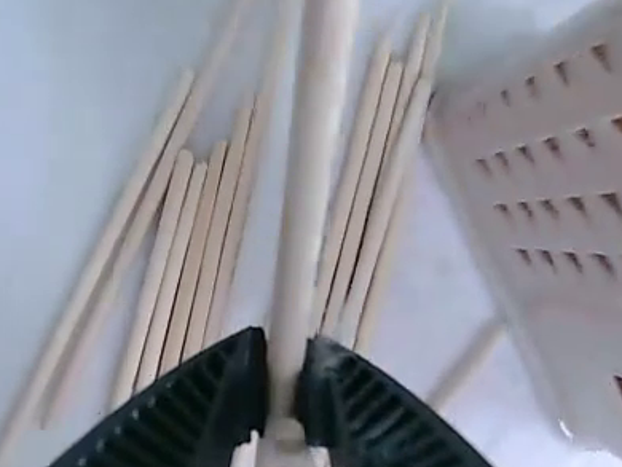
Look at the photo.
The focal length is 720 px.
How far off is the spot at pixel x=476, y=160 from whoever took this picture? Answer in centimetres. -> 23.7 cm
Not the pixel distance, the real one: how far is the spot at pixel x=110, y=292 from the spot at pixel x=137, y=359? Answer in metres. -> 0.025 m
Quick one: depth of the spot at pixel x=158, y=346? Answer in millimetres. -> 247 mm
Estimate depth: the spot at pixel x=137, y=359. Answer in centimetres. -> 24.6 cm
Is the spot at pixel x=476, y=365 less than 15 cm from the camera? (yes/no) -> no
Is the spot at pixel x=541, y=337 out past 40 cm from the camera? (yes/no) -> no
